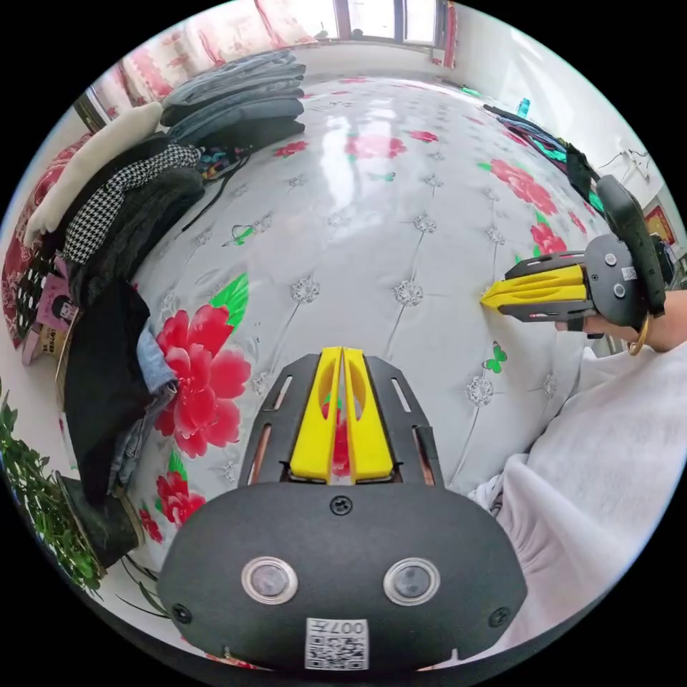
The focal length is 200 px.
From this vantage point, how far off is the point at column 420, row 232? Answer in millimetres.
238mm
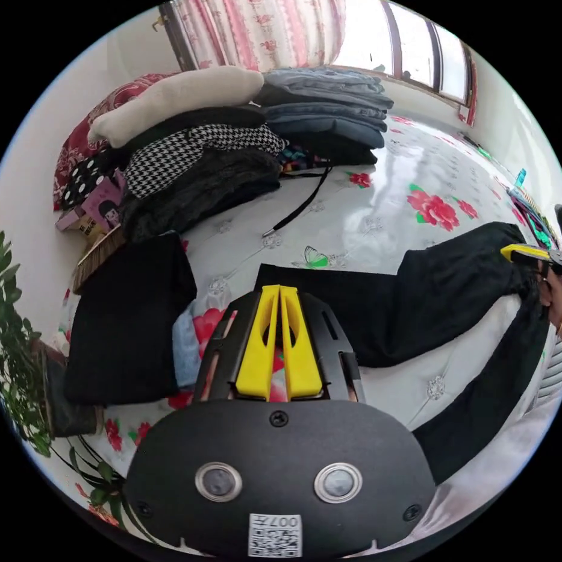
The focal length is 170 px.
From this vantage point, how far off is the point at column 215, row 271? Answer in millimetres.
277mm
